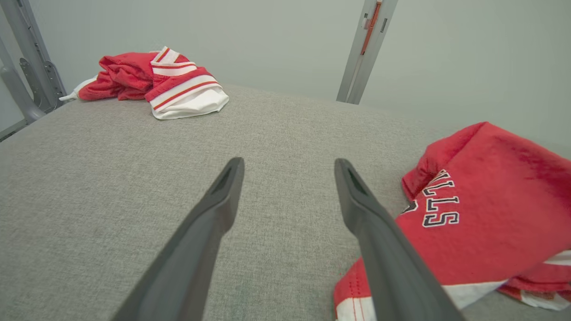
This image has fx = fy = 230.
<question>Need the closer of the spot at (497, 183) and the spot at (314, 132) to the camera.</question>
<answer>The spot at (497, 183)</answer>
<question>does the spot at (172, 108) sit closer to the lens than the spot at (63, 275) does
Reply YES or NO.</question>
<answer>NO</answer>
<question>Estimate depth: the garment located at (485, 201).</question>
<answer>16.8 centimeters</answer>
<question>Could you estimate how far the spot at (229, 299) is from the camera?</question>
<answer>15.4 centimeters</answer>
<question>I'd like the distance from the camera to the spot at (139, 30).</question>
<answer>64.4 centimeters</answer>
<question>Guess how far the spot at (48, 31) is from the lens.</question>
<answer>65.2 centimeters</answer>
<question>Length of the straight line joining the spot at (48, 31) and the spot at (172, 108)?</question>
<answer>79.1 centimeters</answer>
